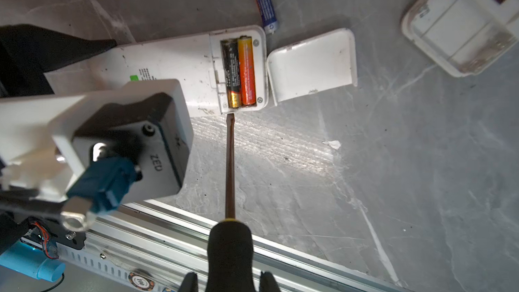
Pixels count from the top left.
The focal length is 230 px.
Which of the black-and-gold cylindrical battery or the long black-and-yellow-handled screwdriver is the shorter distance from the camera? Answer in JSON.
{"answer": "long black-and-yellow-handled screwdriver"}
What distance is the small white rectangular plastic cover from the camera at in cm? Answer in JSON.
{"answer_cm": 16.2}
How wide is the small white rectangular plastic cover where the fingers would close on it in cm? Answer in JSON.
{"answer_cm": 3.5}
